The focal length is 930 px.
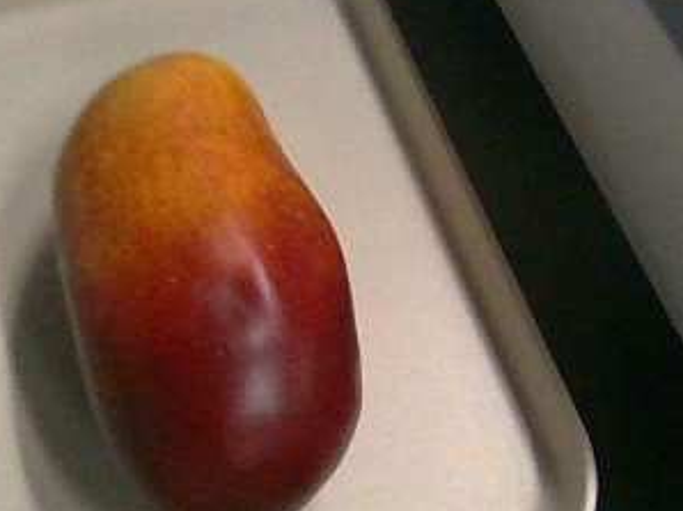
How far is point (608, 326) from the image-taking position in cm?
23.9

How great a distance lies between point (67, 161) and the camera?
20.4 cm

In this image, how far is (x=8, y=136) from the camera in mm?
264

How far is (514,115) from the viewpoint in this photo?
0.905 ft

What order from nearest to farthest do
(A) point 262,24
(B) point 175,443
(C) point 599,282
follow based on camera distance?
(B) point 175,443, (C) point 599,282, (A) point 262,24

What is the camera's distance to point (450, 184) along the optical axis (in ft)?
0.833

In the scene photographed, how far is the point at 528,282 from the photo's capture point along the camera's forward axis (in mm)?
246

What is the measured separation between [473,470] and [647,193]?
0.074m

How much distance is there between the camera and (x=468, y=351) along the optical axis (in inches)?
9.14

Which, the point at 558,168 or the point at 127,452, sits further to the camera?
the point at 558,168

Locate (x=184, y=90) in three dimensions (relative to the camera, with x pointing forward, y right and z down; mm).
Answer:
(213, -36, -37)

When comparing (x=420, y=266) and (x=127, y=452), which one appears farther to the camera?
(x=420, y=266)

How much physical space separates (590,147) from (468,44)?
73mm

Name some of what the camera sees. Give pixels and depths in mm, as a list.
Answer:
- dark red mango (212, 305): 176 mm

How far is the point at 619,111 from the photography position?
8.51 inches

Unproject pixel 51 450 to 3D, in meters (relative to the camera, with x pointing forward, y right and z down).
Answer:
(0.213, -0.069, 0.046)

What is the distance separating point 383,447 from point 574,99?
9.8 centimetres

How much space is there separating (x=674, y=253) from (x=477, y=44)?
11.1 cm
